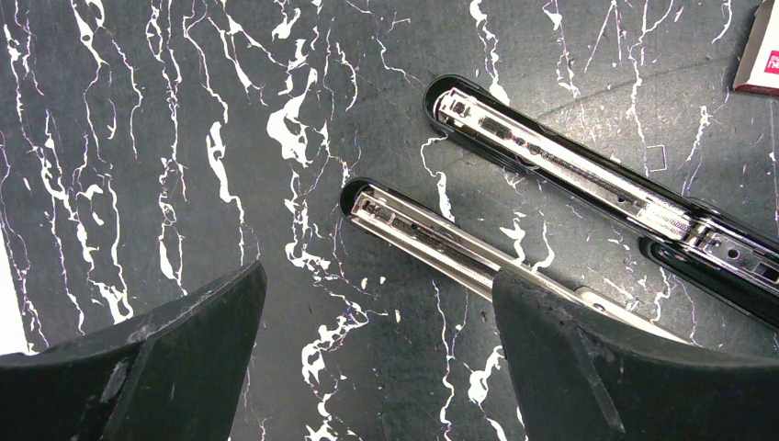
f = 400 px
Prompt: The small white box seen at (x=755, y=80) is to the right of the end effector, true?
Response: yes

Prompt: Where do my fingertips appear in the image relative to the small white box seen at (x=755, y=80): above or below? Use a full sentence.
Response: In the image, the fingertips are below the small white box seen at (x=755, y=80).

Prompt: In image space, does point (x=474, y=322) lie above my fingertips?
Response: No.

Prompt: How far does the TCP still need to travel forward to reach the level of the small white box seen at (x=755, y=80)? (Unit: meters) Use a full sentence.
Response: Counting only the direction the gripper points, the small white box seen at (x=755, y=80) is ahead of the jaw tips by 0.085 meters.

